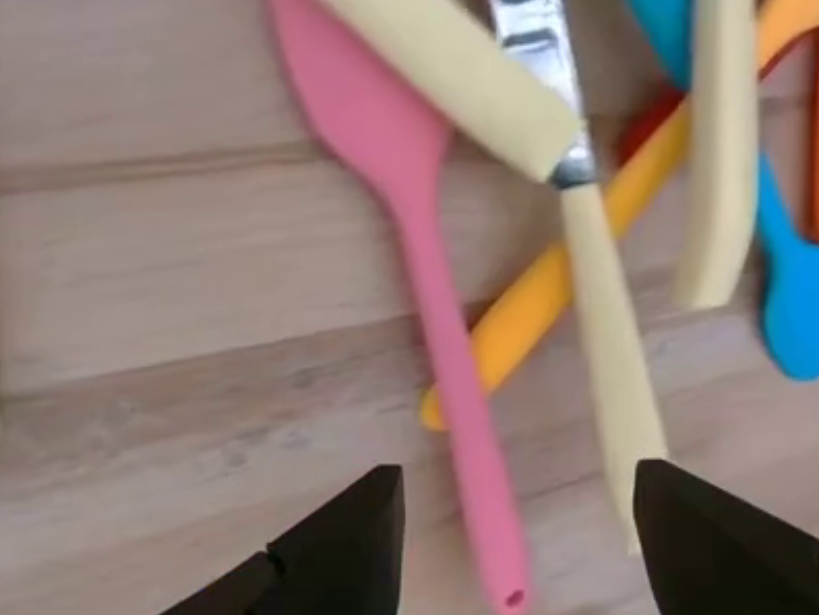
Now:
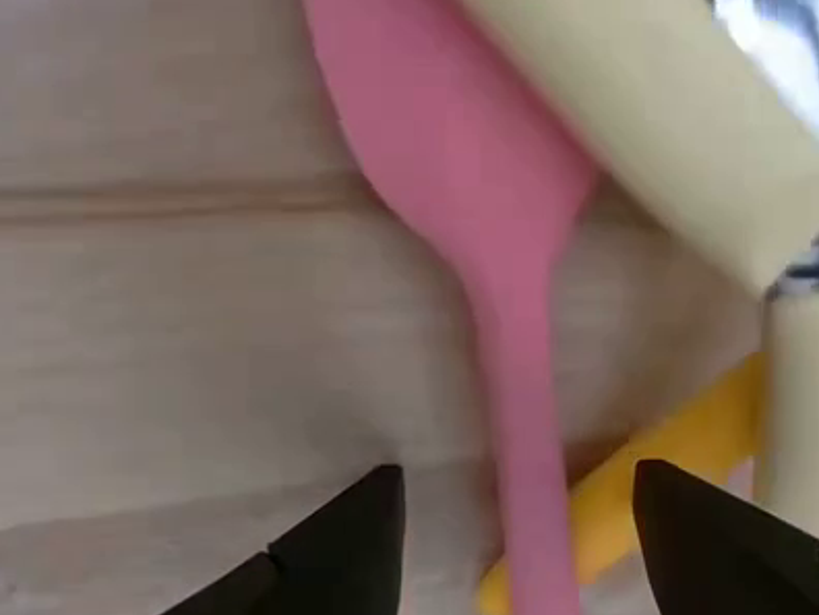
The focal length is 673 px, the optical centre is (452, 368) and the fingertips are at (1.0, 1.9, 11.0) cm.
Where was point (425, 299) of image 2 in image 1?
[364, 213]
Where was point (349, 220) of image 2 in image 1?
[317, 166]
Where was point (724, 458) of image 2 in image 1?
[552, 306]
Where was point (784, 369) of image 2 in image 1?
[573, 237]
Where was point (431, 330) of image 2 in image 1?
[370, 234]
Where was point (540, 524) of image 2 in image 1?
[454, 362]
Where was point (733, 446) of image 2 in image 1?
[556, 297]
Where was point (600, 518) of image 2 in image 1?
[489, 352]
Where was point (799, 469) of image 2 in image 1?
[597, 307]
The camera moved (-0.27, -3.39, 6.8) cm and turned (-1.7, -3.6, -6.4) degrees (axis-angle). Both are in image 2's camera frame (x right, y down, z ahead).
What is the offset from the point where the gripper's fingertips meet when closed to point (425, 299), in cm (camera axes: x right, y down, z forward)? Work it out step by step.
Match in image 1: (364, 213)
Lens distortion: small
With the camera's turn undone = (364, 213) rotated by (1.7, 3.6, 6.4) degrees = (425, 186)
Shift in y = 186 - 299 = -113 px
Pixels from centre = 186 - 368 = -182 px
Depth = (focal length * move down - pixels from centre * move ahead) / shift = (673 * (-3.39) - (-182) * 6.8) / (-113) = (-2281.47 - (-1237.6)) / (-113) = -1043.87 / (-113) = 9.2 cm
Right of the camera = (x - centre x) * depth / focal length = (425 - 452) * 9.2 / 673 = -0.4 cm
Down from the camera = (y - centre y) * depth / focal length = (299 - 368) * 9.2 / 673 = -0.9 cm
From the fingertips = (right, down, depth) - fingertips = (-0.4, -0.9, 9.2) - (1.0, 1.9, 11.0) = (-1.4, -2.8, -1.8) cm
Between the fingers? no
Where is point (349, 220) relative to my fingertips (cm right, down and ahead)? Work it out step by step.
Match in image 1: (317, 166)
Lens distortion: small
With the camera's turn undone = (317, 166) rotated by (1.7, 3.6, 6.4) degrees = (384, 135)
Shift in y = 135 - 220 = -85 px
Pixels from centre = 135 - 368 = -233 px
Depth = (focal length * move down - pixels from centre * move ahead) / shift = (673 * (-3.39) - (-233) * 6.8) / (-85) = (-2281.47 - (-1584.4)) / (-85) = -697.07 / (-85) = 8.2 cm
Right of the camera = (x - centre x) * depth / focal length = (349 - 452) * 8.2 / 673 = -1.3 cm
Down from the camera = (y - centre y) * depth / focal length = (220 - 368) * 8.2 / 673 = -1.8 cm
From the fingertips = (right, down, depth) - fingertips = (-1.3, -1.8, 8.2) - (1.0, 1.9, 11.0) = (-2.3, -3.7, -2.8) cm
Between the fingers? no
